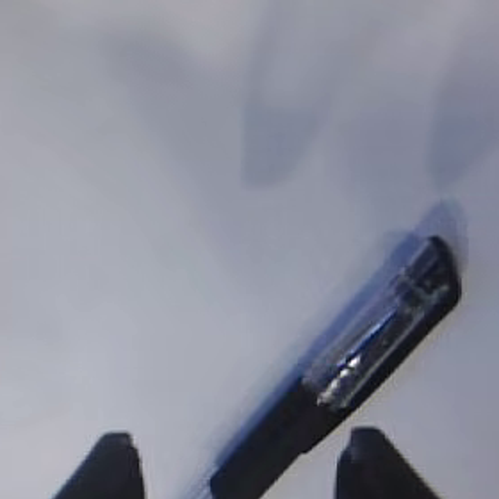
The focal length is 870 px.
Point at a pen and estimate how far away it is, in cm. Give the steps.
Location: (337, 378)
Edges: (273, 403), (316, 443)
Apparent span = √((316 − 273)² + (443 − 403)²) = 59 px
Actual span ≈ 1.2 cm
Depth = focal length × actual span / apparent span = 870 × 1.2 / 59 = 17.7 cm
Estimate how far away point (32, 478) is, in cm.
18.4
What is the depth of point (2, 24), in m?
0.148
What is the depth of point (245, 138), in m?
0.155
